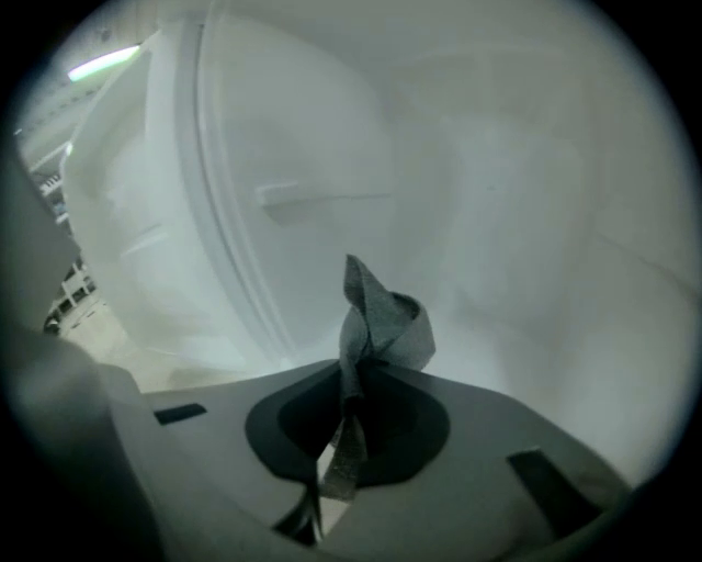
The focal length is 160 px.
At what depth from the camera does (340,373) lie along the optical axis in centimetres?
9.1

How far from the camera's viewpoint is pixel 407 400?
2.47 inches

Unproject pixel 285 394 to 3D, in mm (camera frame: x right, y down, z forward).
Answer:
(-27, 49, 58)

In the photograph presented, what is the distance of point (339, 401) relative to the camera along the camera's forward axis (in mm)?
88

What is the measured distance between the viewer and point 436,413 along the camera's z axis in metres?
0.049

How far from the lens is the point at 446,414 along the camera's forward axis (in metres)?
0.044

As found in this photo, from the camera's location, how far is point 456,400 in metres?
0.051

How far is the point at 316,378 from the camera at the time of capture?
75mm

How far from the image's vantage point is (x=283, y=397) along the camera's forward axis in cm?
5.6

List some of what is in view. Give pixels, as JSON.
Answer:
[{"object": "grey cloth", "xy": [377, 319]}, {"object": "white cabinet wall", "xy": [528, 218]}]
